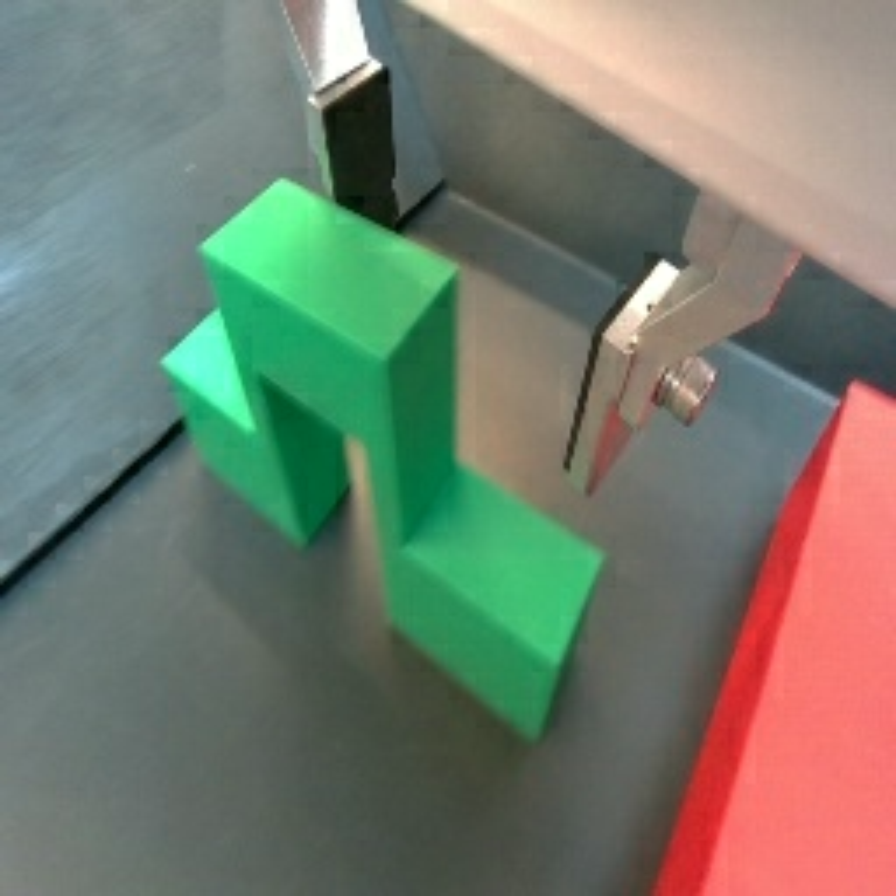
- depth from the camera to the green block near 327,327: 125 mm
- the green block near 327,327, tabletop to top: 98 mm
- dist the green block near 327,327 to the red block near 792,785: 127 mm
